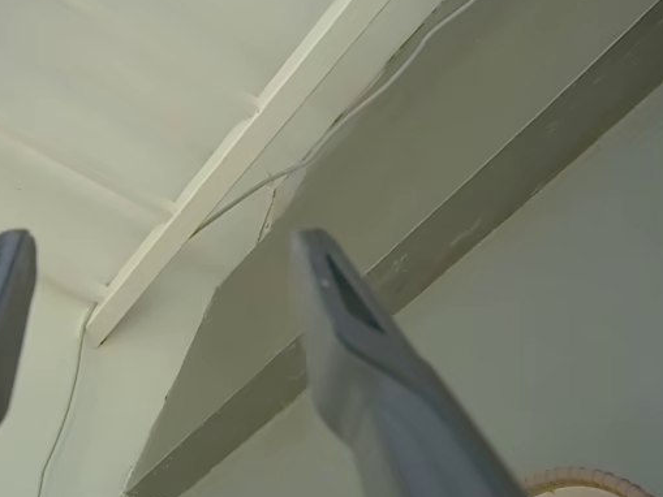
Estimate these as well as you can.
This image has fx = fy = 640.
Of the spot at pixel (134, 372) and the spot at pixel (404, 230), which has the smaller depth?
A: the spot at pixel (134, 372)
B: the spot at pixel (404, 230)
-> B
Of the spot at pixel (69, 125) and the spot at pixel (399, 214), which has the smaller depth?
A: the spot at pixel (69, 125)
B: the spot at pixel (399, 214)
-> B
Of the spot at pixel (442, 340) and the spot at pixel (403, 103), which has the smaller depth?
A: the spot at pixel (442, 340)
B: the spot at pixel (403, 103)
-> A
